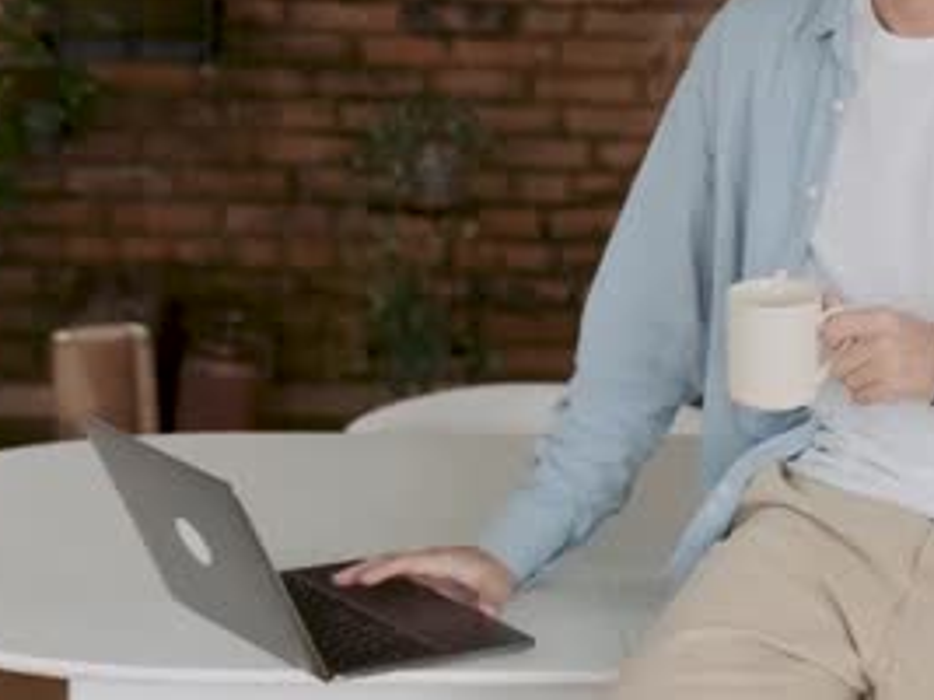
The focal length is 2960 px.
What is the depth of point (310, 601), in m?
2.332
